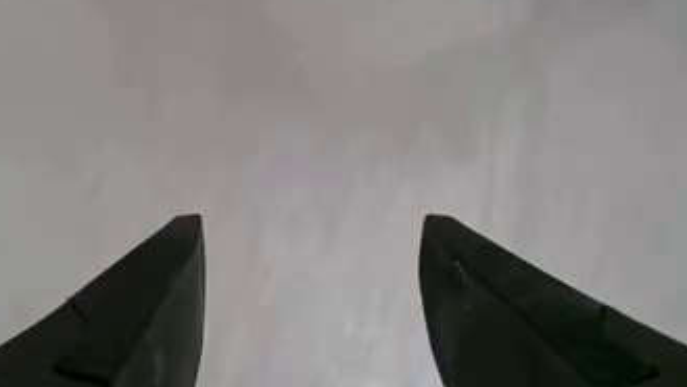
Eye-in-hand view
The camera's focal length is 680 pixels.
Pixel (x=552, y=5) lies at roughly 14 inches from the camera.
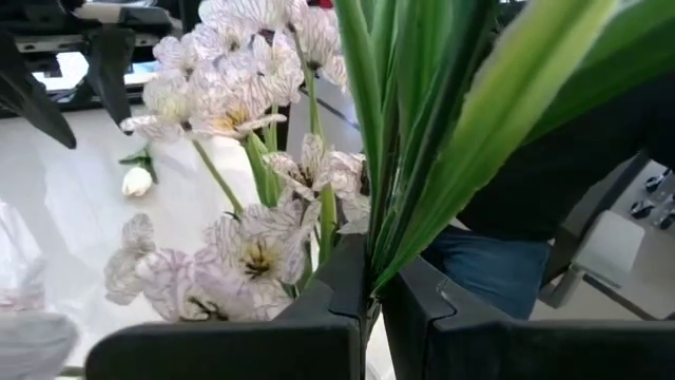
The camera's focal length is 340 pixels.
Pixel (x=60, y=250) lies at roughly 15 inches from the camera.
